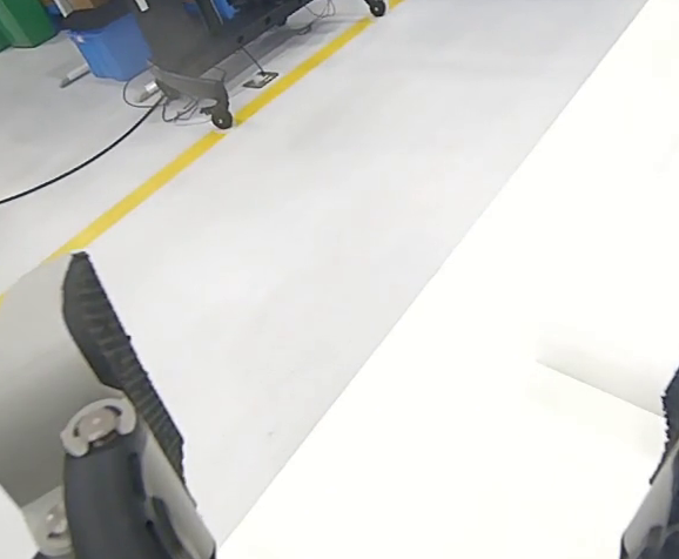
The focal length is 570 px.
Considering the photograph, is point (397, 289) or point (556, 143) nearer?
point (556, 143)

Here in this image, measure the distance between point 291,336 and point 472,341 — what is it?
934 millimetres

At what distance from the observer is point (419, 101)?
1857 mm

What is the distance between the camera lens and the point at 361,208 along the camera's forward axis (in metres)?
1.517

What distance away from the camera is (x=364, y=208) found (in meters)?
1.514

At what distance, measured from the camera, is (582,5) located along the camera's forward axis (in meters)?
2.054

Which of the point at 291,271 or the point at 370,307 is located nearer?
the point at 370,307

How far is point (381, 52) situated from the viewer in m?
2.218

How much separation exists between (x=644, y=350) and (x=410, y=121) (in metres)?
1.611

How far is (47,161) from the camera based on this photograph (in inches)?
91.70

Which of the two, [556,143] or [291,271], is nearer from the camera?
[556,143]

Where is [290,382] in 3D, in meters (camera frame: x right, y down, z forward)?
(-0.097, 0.208, 1.162)

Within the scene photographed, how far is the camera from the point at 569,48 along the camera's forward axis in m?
1.833

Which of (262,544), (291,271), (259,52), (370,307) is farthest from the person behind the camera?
(259,52)

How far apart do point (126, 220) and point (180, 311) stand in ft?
1.777

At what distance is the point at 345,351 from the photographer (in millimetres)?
1174

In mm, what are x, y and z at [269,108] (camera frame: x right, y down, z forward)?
(-257, -633, 2124)

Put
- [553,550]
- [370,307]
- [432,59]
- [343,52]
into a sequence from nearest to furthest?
[553,550] < [370,307] < [432,59] < [343,52]

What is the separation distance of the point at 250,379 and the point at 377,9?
196.9cm

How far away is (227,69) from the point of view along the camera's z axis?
2509 mm

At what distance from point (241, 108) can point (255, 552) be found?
82.14 inches

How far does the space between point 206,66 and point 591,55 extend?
4.726ft

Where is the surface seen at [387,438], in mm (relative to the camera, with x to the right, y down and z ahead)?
(26, 88, 309)
